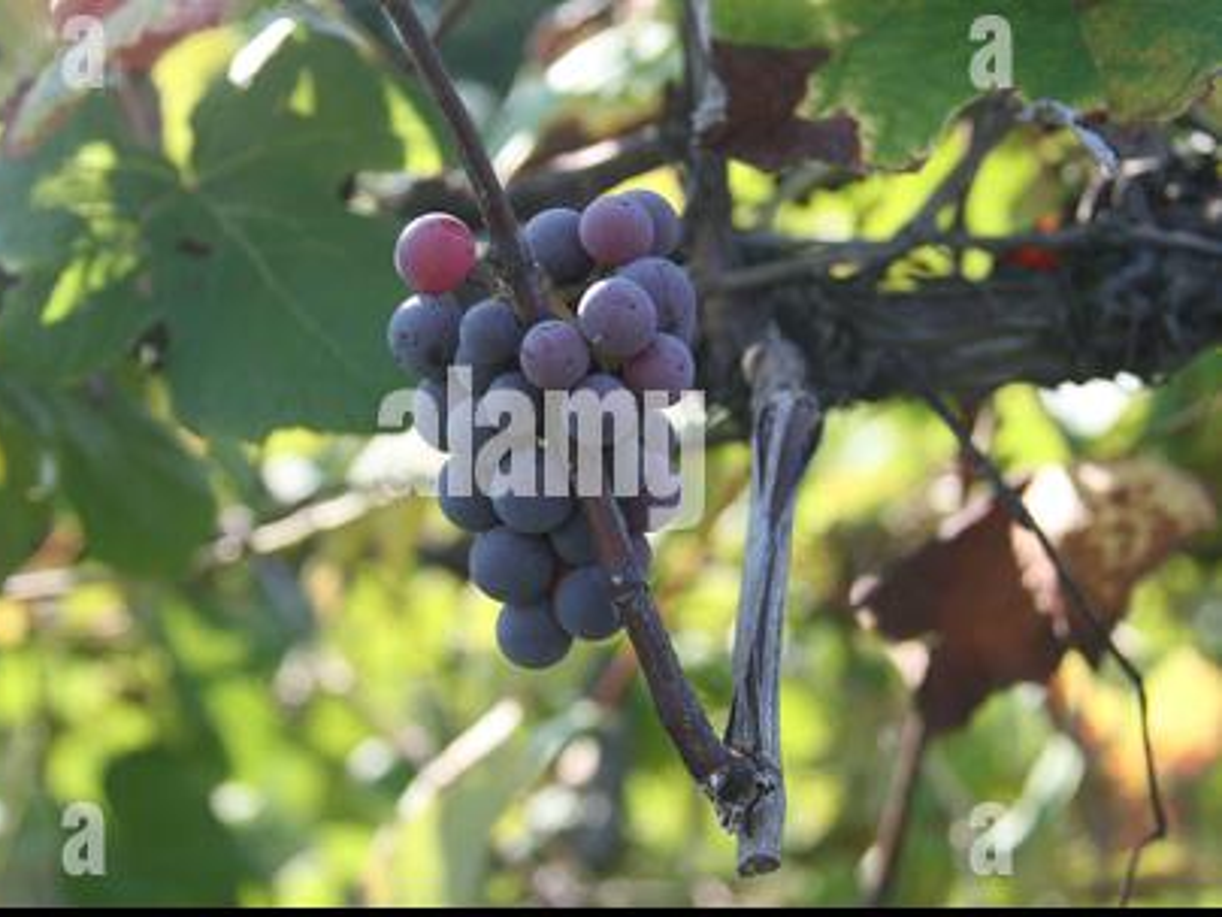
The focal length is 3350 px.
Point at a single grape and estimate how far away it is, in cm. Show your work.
Pixel: (424, 334)
Endpoints: (421, 376), (428, 298)
Apparent span = √((428 − 421)² + (376 − 298)²) = 78 px
Physical span ≈ 1.4 cm
Distance = focal length × physical span ÷ apparent span = 3350 × 1.4 ÷ 78 = 60.1 cm
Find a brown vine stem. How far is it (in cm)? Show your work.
Pixel: (1075, 603)
Endpoints: (893, 355), (1166, 833)
Apparent span = √((1166 − 893)² + (833 − 355)²) = 550 px
Physical span ≈ 12.3 cm
Distance = focal length × physical span ÷ apparent span = 3350 × 12.3 ÷ 550 = 74.9 cm
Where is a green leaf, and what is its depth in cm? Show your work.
Pixel: (279, 249)
Endpoints: (261, 434), (303, 34)
Apparent span = √((303 − 261)² + (434 − 34)²) = 402 px
Physical span ≈ 9.8 cm
Distance = focal length × physical span ÷ apparent span = 3350 × 9.8 ÷ 402 = 81.7 cm
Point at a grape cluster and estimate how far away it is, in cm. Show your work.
Pixel: (552, 404)
Endpoints: (539, 664), (558, 210)
Apparent span = √((558 − 539)² + (664 − 210)²) = 454 px
Physical span ≈ 8.0 cm
Distance = focal length × physical span ÷ apparent span = 3350 × 8.0 ÷ 454 = 59.0 cm
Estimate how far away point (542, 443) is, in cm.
58.9
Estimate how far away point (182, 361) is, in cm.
81.0
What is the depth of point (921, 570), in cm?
82.9
